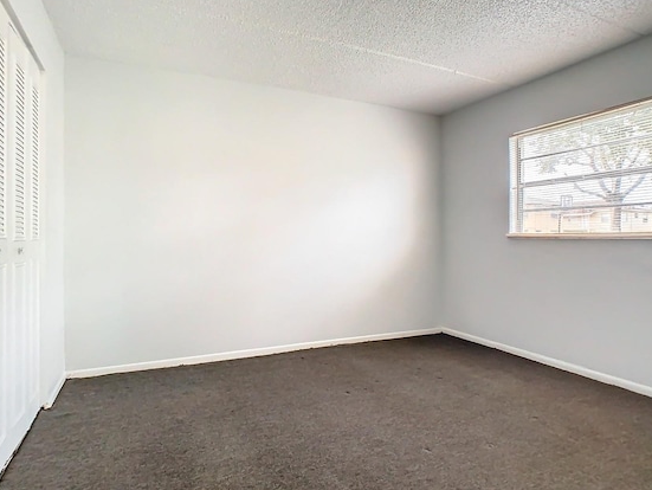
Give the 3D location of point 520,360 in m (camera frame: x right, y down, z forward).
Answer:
(1.81, 1.07, 3.66)

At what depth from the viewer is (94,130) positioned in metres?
3.22

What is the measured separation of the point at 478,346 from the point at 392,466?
2.60 m

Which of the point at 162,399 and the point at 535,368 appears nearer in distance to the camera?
the point at 162,399

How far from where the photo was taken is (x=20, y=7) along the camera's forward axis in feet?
6.69

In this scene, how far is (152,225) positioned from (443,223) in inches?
127

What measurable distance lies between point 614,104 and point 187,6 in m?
3.19

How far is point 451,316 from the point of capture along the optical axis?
15.3 feet

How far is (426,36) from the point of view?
2.86 metres

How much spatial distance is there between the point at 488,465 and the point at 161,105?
3531 millimetres

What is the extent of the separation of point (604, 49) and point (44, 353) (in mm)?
4545

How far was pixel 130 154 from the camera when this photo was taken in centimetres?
334

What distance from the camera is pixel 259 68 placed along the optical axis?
11.1 ft

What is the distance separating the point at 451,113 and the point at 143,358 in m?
4.13

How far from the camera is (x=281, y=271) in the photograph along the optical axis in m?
3.92

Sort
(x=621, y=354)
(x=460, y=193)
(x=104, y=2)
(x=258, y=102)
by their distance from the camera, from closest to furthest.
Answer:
(x=104, y=2), (x=621, y=354), (x=258, y=102), (x=460, y=193)

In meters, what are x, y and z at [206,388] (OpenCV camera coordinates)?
(-0.90, 1.08, 2.95)

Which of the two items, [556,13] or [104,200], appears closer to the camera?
[556,13]

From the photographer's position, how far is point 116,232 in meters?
3.30

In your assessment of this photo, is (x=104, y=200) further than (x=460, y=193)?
No

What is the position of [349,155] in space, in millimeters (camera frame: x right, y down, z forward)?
(255, -964, 4245)

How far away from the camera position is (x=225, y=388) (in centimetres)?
296

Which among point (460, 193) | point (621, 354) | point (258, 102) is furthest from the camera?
point (460, 193)
